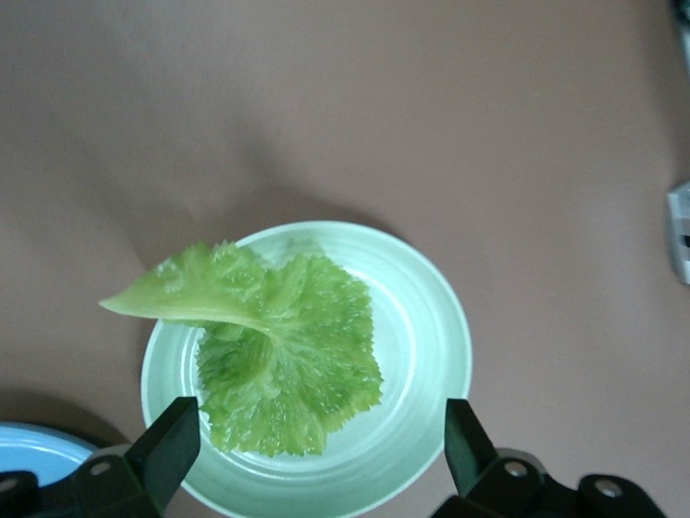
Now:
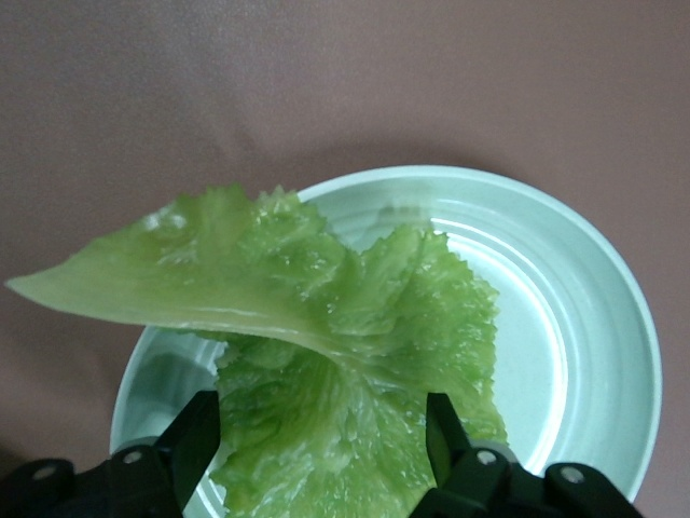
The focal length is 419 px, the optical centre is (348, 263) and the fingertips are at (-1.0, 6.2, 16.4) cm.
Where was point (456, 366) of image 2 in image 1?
[347, 334]
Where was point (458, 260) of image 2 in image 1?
[341, 270]
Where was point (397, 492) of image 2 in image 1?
[314, 412]
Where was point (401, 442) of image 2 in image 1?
[317, 384]
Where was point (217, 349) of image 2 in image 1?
[198, 333]
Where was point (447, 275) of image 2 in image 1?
[335, 279]
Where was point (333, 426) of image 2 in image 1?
[267, 371]
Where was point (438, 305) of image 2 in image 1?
[331, 298]
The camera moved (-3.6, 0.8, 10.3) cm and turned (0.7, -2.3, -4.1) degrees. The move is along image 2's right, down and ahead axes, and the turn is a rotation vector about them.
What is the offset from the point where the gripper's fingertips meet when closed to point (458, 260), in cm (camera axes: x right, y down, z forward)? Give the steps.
Match in image 1: (341, 270)
Lens distortion: small
Without the rotation = (341, 270) rotated by (-0.7, 2.3, 4.1) degrees = (357, 275)
Shift in x = 357 − 458 = -101 px
Pixels from centre = 357 − 348 = 9 px
Depth = (focal length × move right − pixels from centre × move ahead) / shift = (419 × (-3.6) − 9 × 10.3) / (-101) = (-1508.4 − 92.7) / (-101) = -1601.1 / (-101) = 15.9 cm
Right of the camera = (x − centre x) × depth / focal length = (458 − 348) × 15.9 / 419 = 4.2 cm
Down from the camera = (y − centre y) × depth / focal length = (260 − 263) × 15.9 / 419 = -0.1 cm
From the fingertips = (right, down, depth) − fingertips = (4.2, -0.1, 15.9) − (-1.0, 6.2, 16.4) = (5.2, -6.3, -0.5) cm
Between the fingers? no
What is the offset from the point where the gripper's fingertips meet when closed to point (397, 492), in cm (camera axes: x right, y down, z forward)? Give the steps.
Match in image 1: (314, 412)
Lens distortion: small
Without the rotation = (314, 412) rotated by (-0.7, 2.3, 4.1) degrees = (320, 415)
Shift in x = 320 − 397 = -77 px
Pixels from centre = 320 − 348 = -28 px
Depth = (focal length × move right − pixels from centre × move ahead) / shift = (419 × (-3.6) − (-28) × 10.3) / (-77) = (-1508.4 − (-288.4)) / (-77) = -1220 / (-77) = 15.8 cm
Right of the camera = (x − centre x) × depth / focal length = (397 − 348) × 15.8 / 419 = 1.8 cm
Down from the camera = (y − centre y) × depth / focal length = (492 − 263) × 15.8 / 419 = 8.6 cm
From the fingertips = (right, down, depth) − fingertips = (1.8, 8.6, 15.8) − (-1.0, 6.2, 16.4) = (2.8, 2.4, -0.6) cm
Between the fingers? no
